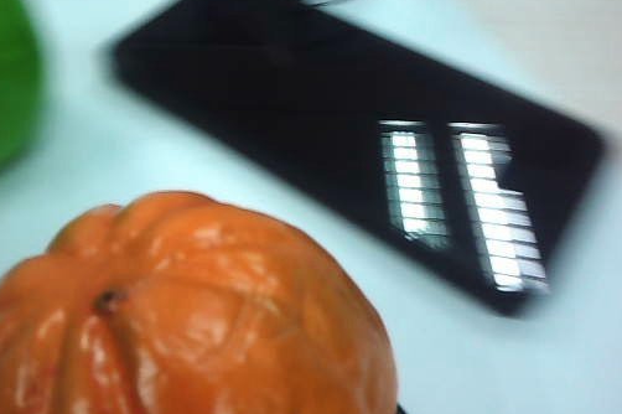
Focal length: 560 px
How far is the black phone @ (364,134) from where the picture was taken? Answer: The z-distance from the camera to the black phone @ (364,134) is 0.185 meters.
